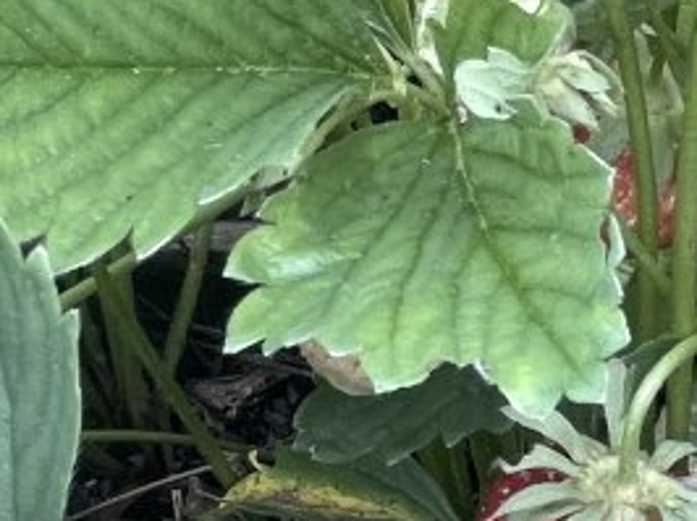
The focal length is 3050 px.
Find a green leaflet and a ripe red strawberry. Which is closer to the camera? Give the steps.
Green leaflet: pixel (444, 260), depth: about 39.3 cm
Ripe red strawberry: pixel (630, 200), depth: about 49.4 cm
Comparison: 39.3 < 49.4
Answer: green leaflet
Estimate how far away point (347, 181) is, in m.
0.406
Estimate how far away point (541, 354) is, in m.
0.374
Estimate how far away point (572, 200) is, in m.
0.389
